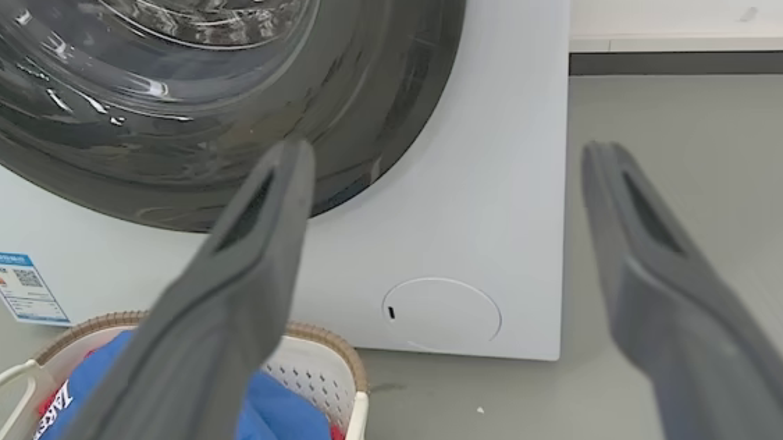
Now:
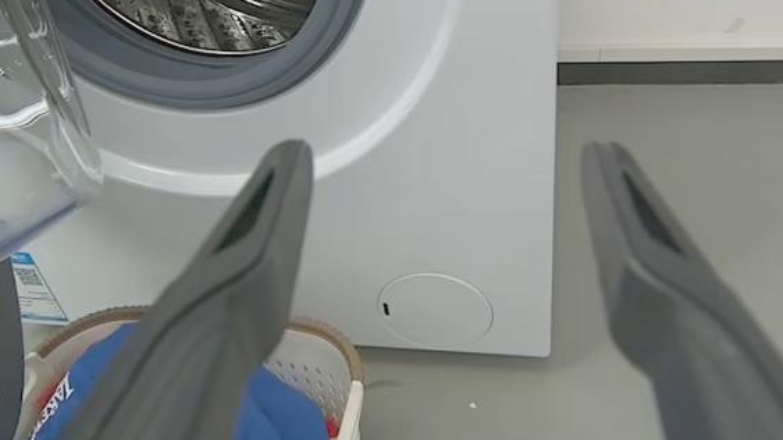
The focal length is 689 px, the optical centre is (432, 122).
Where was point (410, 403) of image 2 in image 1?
[416, 407]
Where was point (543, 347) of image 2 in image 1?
[552, 351]
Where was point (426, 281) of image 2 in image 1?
[432, 285]
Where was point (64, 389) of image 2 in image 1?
[63, 397]
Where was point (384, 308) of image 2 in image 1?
[389, 311]
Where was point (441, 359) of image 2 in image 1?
[448, 362]
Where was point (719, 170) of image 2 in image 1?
[733, 165]
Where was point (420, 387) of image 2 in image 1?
[427, 391]
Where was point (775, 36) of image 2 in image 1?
out of view
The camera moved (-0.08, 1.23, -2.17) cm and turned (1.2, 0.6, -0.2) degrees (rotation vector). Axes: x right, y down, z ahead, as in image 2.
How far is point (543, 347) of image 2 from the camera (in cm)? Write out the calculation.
In image 1: (552, 351)
Lens distortion: small
With the camera's turn undone = (552, 351) rotated by (-1.2, -0.6, 0.2) degrees = (545, 367)
Shift in y = 367 − 347 = 20 px
Pixels from centre = 367 − 122 = 245 px
Depth = (focal length × move down − pixels from centre × move ahead) ÷ shift = (689 × 1.23 − 245 × (-2.17)) ÷ 20 = (847.47 − (-531.65)) ÷ 20 = 1379.12 ÷ 20 = 69.0 cm
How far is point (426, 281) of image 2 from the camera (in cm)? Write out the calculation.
In image 1: (432, 285)
Lens distortion: small
With the camera's turn undone = (432, 285) rotated by (-1.2, -0.6, 0.2) degrees = (424, 300)
Shift in y = 300 − 281 = 19 px
Pixels from centre = 300 − 122 = 178 px
Depth = (focal length × move down − pixels from centre × move ahead) ÷ shift = (689 × 1.23 − 178 × (-2.17)) ÷ 19 = (847.47 − (-386.26)) ÷ 19 = 1233.73 ÷ 19 = 64.9 cm
